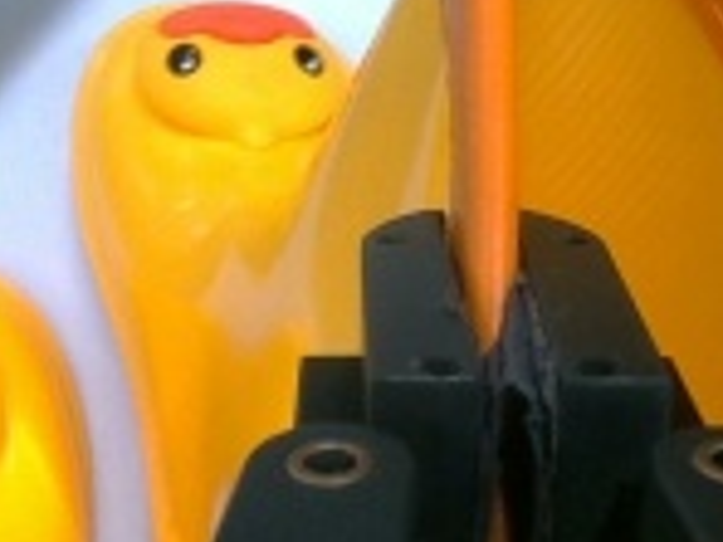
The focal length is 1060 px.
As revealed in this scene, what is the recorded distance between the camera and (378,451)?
0.078 meters

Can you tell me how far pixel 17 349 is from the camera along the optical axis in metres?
0.248

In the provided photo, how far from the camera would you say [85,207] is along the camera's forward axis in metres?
0.271

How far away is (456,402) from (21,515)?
6.78 inches

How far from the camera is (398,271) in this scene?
10.4cm

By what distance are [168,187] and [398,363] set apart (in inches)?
6.85

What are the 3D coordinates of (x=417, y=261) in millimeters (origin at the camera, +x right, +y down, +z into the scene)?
(6, -1, 108)

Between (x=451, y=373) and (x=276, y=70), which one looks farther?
(x=276, y=70)

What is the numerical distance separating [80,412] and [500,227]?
0.195 meters

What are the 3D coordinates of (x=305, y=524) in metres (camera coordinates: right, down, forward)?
(-0.004, 0.017, 0.070)

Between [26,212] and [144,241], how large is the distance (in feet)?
0.177

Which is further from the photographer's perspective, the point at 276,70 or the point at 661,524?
the point at 276,70

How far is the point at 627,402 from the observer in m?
0.082

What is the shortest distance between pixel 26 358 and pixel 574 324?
185 mm

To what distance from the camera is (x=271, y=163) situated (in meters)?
0.254

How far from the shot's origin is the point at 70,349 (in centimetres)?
28.4

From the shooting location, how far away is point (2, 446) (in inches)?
9.14

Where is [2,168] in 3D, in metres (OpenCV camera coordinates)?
(-0.097, -0.027, 0.292)

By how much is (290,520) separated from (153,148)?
0.638 ft

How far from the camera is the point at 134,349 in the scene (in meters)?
0.265
